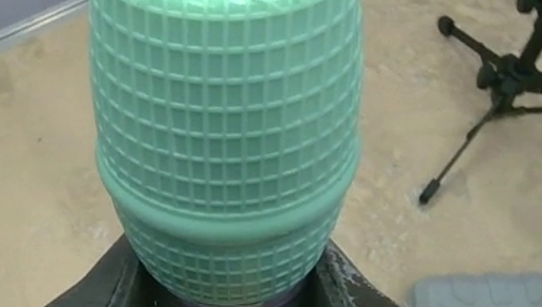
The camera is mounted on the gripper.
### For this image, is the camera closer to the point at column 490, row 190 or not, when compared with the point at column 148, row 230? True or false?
False

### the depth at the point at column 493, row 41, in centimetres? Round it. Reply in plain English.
62 centimeters or so.

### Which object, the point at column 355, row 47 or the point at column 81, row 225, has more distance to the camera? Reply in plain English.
The point at column 81, row 225 is the more distant one.

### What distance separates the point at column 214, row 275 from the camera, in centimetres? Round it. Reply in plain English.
Somewhere near 10 centimeters.

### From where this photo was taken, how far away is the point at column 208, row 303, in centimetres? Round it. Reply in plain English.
10 centimeters.

